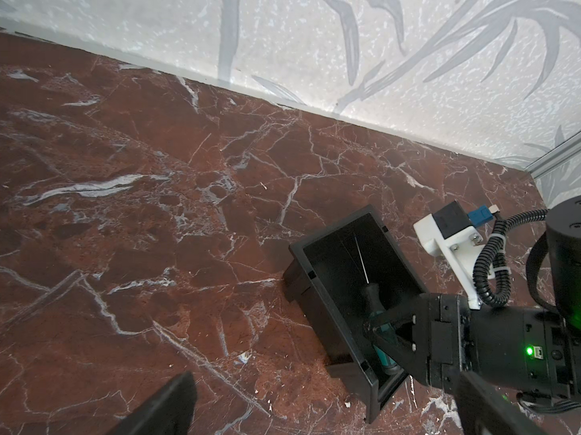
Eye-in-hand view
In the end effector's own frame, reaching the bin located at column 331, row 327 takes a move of 0.9 centimetres to the right, 10.4 centimetres down and 13.7 centimetres forward.
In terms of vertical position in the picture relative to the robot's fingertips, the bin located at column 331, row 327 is further up.
